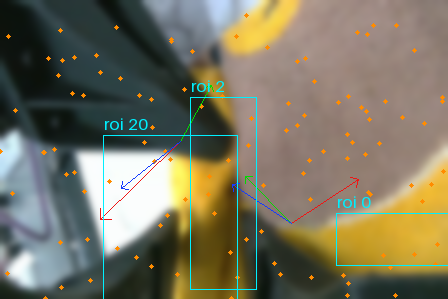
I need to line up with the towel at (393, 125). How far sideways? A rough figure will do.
Right 2 inches.
